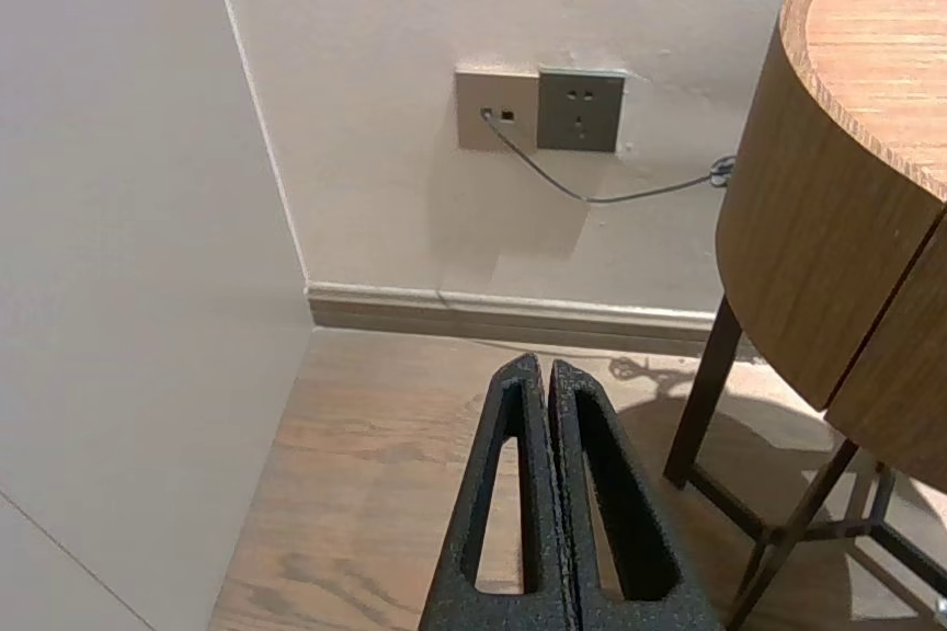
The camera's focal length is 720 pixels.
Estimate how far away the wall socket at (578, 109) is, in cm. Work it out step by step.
Actual size ≈ 9.0 cm
Opposite edges: (538, 108), (619, 112)
Size in the image = √((619 - 538)² + (112 - 108)²) = 81 px
Distance from the camera = focal length · actual size / size in the image = 720 · 9.0 / 81 = 80.0 cm
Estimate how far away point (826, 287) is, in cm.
37.7
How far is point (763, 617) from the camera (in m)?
0.817
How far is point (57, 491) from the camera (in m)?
0.478
